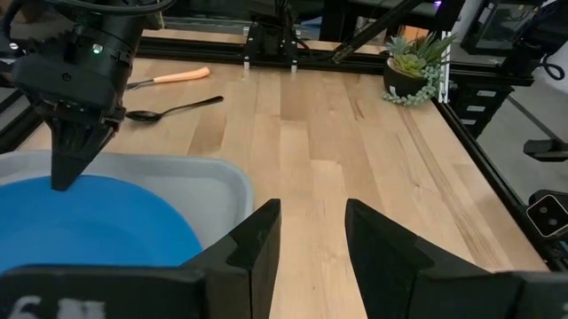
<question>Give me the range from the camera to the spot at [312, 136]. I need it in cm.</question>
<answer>Approximately 50.5 centimeters.</answer>
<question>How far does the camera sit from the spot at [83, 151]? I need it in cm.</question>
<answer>Approximately 27.9 centimeters.</answer>
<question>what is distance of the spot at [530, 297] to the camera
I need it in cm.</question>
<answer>Approximately 3.4 centimeters.</answer>
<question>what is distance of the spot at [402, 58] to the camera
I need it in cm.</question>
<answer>Approximately 59.2 centimeters.</answer>
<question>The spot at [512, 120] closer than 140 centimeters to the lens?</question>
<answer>No.</answer>
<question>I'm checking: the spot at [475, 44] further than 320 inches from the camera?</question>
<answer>No.</answer>
